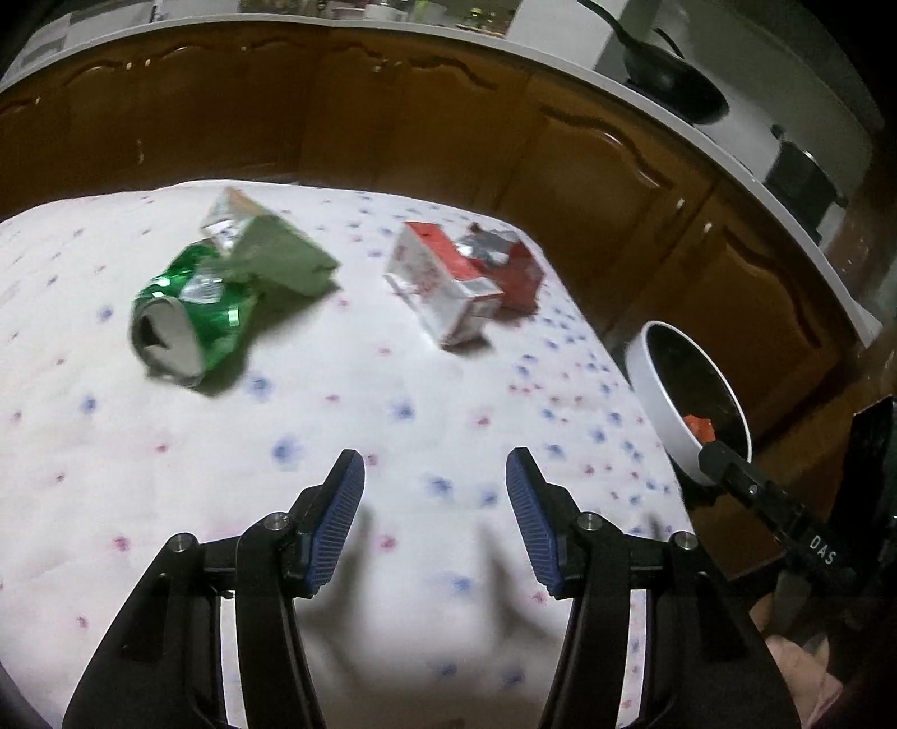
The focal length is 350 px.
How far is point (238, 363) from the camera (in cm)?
17.6
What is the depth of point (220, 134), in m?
0.871
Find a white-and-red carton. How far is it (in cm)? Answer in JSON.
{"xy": [443, 287], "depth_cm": 21.7}
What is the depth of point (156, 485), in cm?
11.7
